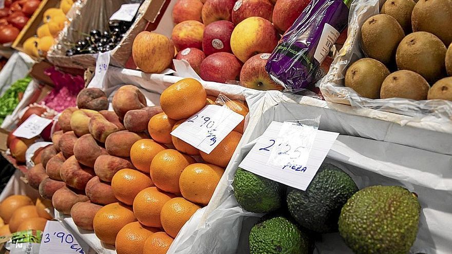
[request] will need to grip the red apple at (220, 67), how wide is it
No need to be exact.
[reply] 8cm
[request] The brown kiwi fruit at (422, 55) width? No need to be exact.
[reply] 6cm
[request] Now find how far the red apple at (220, 67) is from the green avocado at (321, 199). No need to be exact.
[reply] 39cm
[request] Planning a pinch grasp on the kiwi at (381, 37): how wide is it? No need to be exact.
[reply] 5cm
[request] From this photo, how wide is the orange at (183, 98)? No need to be exact.
[reply] 7cm
[request] I want to know how far the red apple at (220, 67) is from the camera. No need to be exact.
[reply] 85cm
